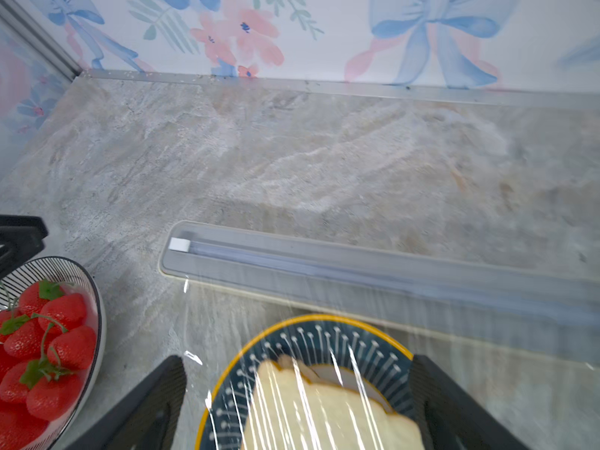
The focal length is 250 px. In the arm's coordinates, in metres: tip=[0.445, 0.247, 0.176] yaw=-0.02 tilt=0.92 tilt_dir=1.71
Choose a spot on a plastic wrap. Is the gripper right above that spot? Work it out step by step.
Plastic wrap: pixel (308, 393)
Going straight down, the gripper lands at: (334, 359)
Error right in the picture ≈ -0.020 m
Error up in the picture ≈ -0.021 m
Picture right, in the arm's axes = (cos(yaw), sin(yaw)) = (cos(-0.02), sin(-0.02)) = (1.000, -0.020)
Picture up, in the arm's axes = (-sin(yaw), cos(yaw)) = (0.020, 1.000)
Move = error right × picture right + error up × picture up = -0.020 × (1.000, -0.020) + (-0.021) × (0.020, 1.000) = (-0.020, -0.021) m
Target = tip + move = (0.445, 0.247) + (-0.020, -0.021) = (0.425, 0.226) m
Length of the move = √((-0.020)² + (-0.021)²) = 0.029 m
Lined up (within 0.02 m)? 0.029 ≥ 0.02, so no
